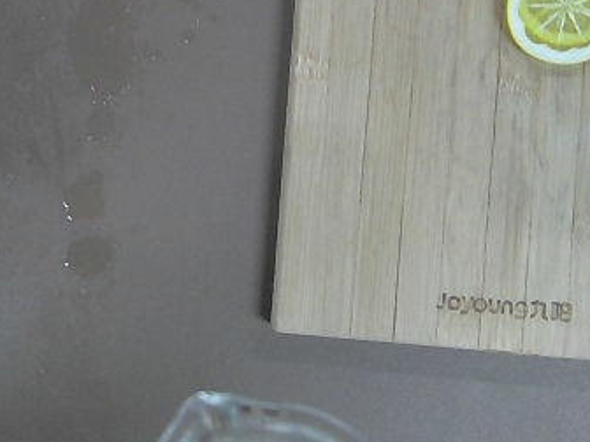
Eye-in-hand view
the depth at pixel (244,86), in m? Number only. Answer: 0.45
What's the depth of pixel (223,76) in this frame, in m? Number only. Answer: 0.45
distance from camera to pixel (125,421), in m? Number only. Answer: 0.45
